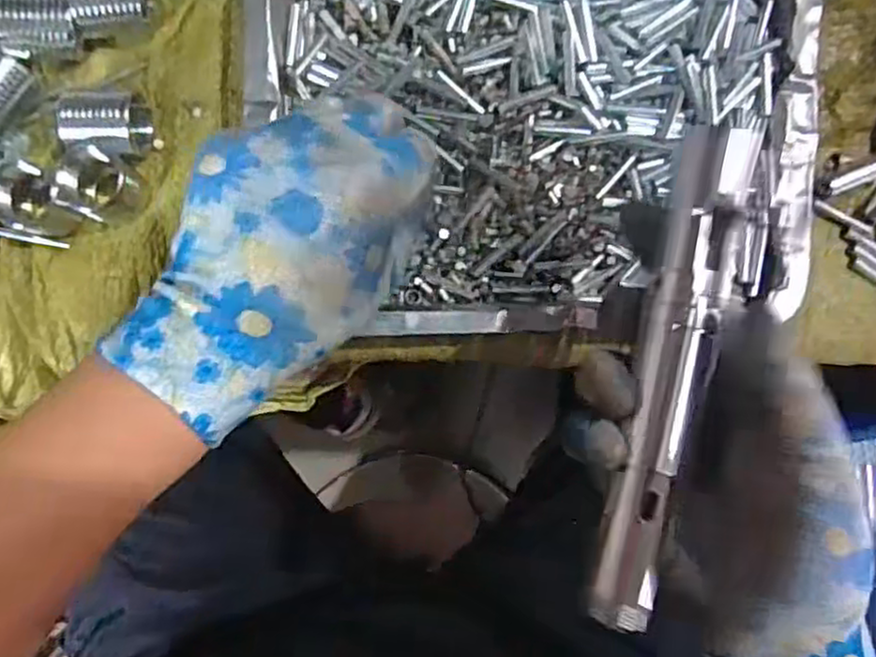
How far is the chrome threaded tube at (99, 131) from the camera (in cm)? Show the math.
Edges: (55, 128), (154, 128)
True span: about 4.5 cm
Span in pixels = 154 - 55 = 99 px
Focal length: about 710 px
Distance from the camera = focal length * true span / span in pixels = 710 * 4.5 / 99 = 32.3 cm
